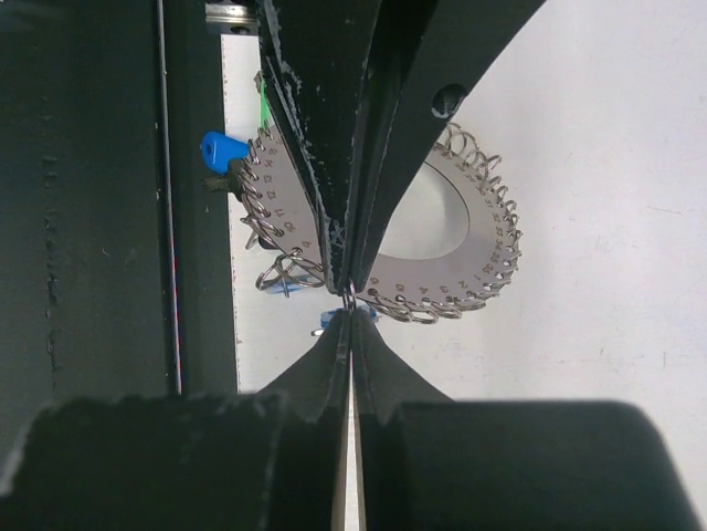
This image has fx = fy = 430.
Need depth of the point at (x=484, y=127) from the camera. (Unit: centimeters) Answer: 26.4 cm
Say which is nearer to the lens: the point at (x=265, y=23) or the point at (x=138, y=229). Answer: the point at (x=265, y=23)
what depth is the point at (x=383, y=207) at
(Unit: centimeters) Answer: 12.3 cm
Tell me the distance from the viewpoint to the point at (x=111, y=466). (Unit: centimeters) Answer: 3.1 cm
What distance separates the point at (x=111, y=466) from the point at (x=138, y=229)? (Unit: centimeters) Answer: 24.0 cm
